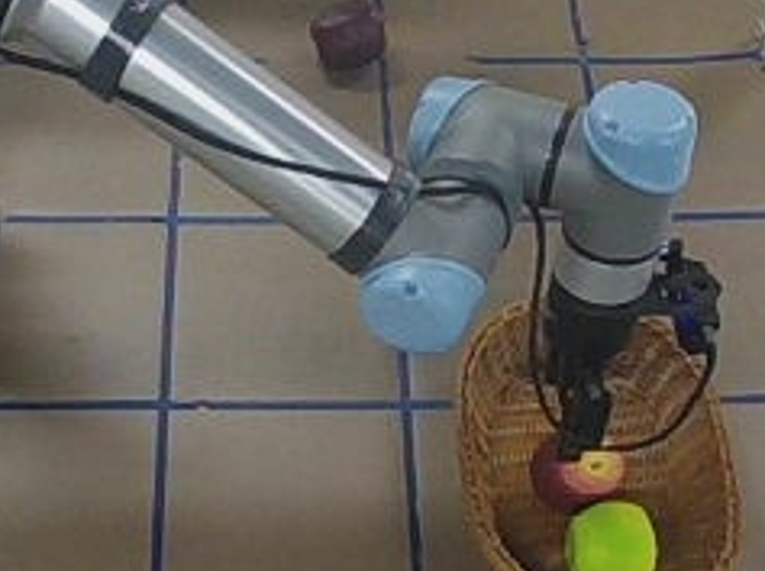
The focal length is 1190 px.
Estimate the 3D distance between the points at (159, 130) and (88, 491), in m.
0.463
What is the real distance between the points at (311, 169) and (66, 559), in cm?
49.3
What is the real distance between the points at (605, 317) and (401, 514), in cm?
29.7
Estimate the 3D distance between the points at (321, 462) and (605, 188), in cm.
42.4
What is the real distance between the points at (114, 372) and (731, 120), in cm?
76.7
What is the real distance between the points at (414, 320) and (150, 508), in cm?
42.6
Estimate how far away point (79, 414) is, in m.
1.181
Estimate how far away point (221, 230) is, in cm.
129.8
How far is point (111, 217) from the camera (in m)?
1.305
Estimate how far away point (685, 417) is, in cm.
111.8
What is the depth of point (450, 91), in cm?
84.6
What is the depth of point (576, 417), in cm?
95.6
